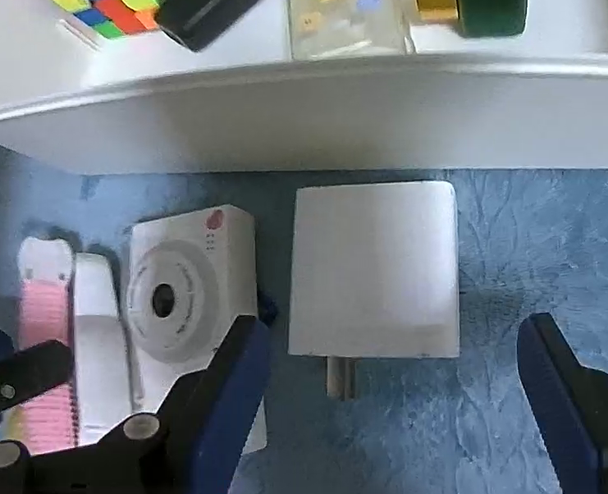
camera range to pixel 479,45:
177 millimetres
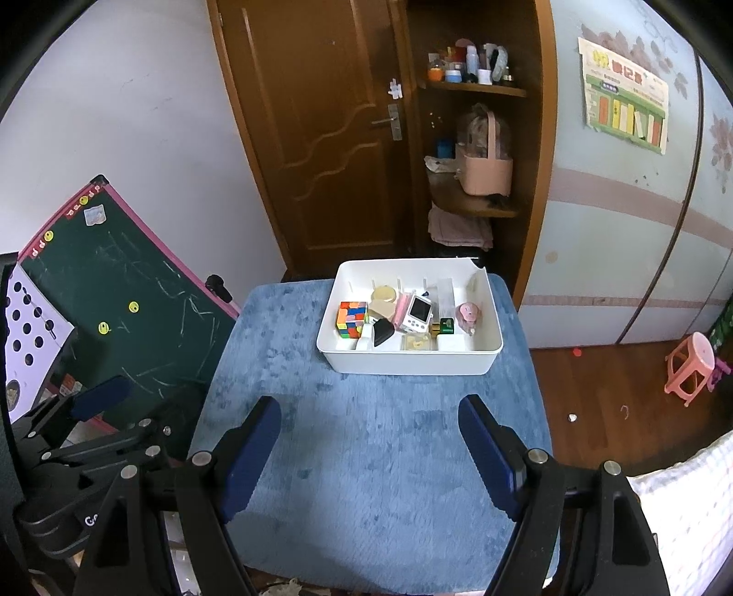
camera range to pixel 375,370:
482 millimetres
